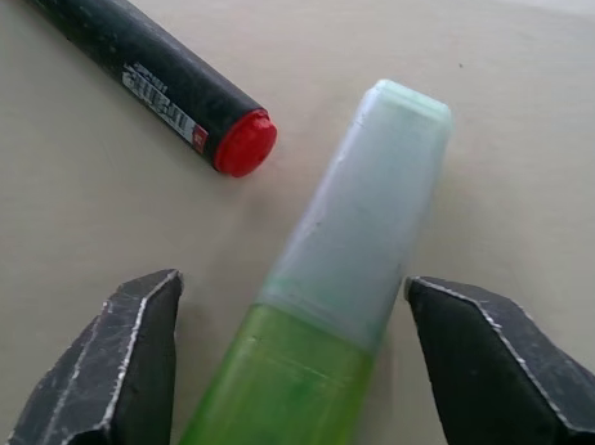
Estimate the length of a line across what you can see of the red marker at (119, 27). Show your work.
Physical size ≈ 1.7 cm
Edges: (92, 59), (137, 8)
Apparent size = √((137 - 92)² + (59 - 8)²) = 68 px
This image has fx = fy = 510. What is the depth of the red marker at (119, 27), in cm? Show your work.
Depth = focal length · physical size / apparent size = 510 · 1.7 / 68 = 12.8 cm
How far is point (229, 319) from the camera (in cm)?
10.6
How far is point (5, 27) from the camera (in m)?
0.14
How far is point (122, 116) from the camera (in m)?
0.13
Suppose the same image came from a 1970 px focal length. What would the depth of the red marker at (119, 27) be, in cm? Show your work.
Depth = focal length · physical size / apparent size = 1970 · 1.7 / 68 = 49.2 cm
